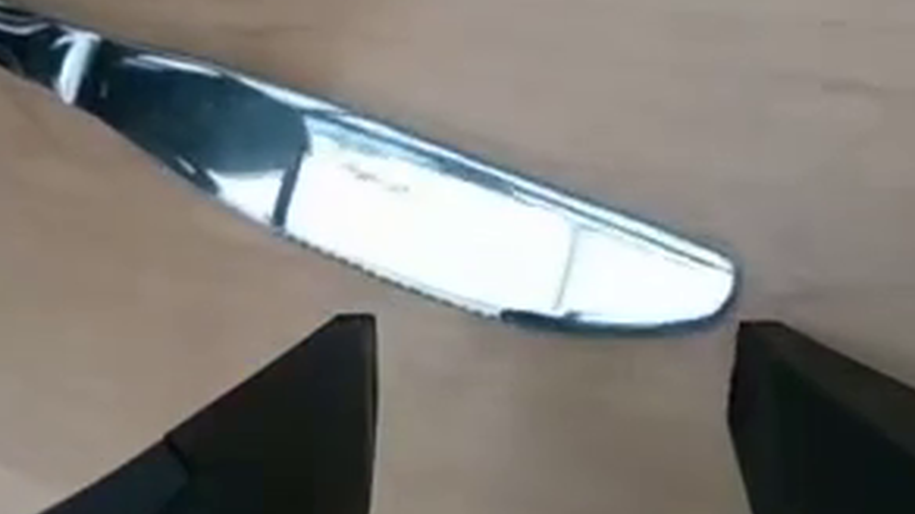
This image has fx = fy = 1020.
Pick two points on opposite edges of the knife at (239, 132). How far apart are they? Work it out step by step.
Physical span: about 1.8 cm
Edges: (214, 198), (259, 81)
Apparent span = sqrt((259 - 214)^2 + (198 - 81)^2) = 125 px
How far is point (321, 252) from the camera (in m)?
0.14
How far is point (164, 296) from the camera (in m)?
0.15
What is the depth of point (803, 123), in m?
0.11
